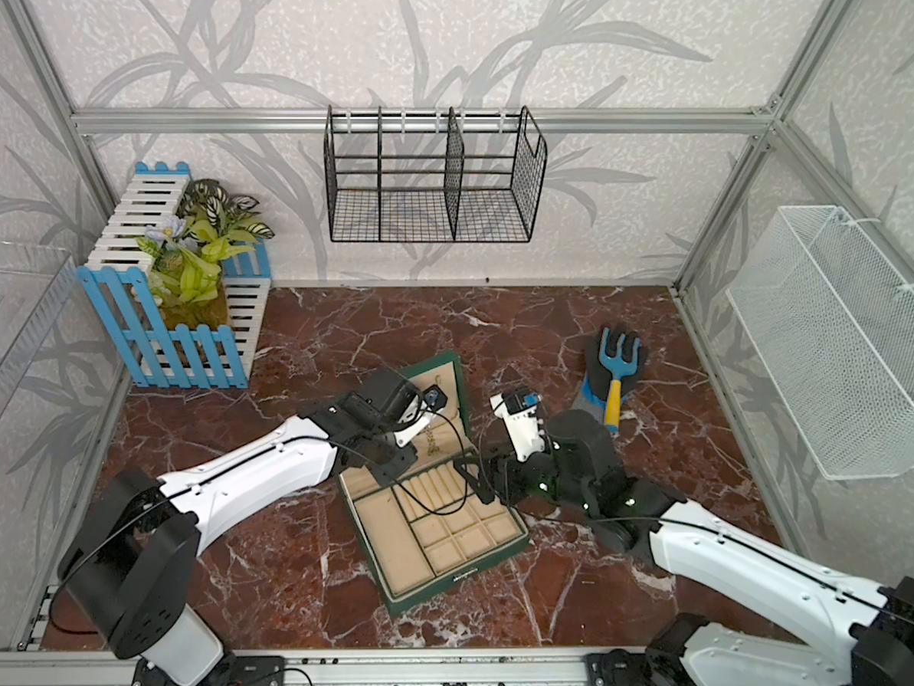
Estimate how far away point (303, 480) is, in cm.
57.7
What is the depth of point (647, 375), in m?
1.076
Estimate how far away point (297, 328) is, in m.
1.159
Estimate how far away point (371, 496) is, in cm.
86.9
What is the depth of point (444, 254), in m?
1.224
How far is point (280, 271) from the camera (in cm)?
125.2
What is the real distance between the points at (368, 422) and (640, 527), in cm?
31.1
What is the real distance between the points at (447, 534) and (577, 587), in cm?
21.0
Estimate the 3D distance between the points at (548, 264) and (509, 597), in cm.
70.3
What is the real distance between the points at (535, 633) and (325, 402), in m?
0.469
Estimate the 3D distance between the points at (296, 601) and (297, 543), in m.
0.084
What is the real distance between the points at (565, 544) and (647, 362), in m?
0.419
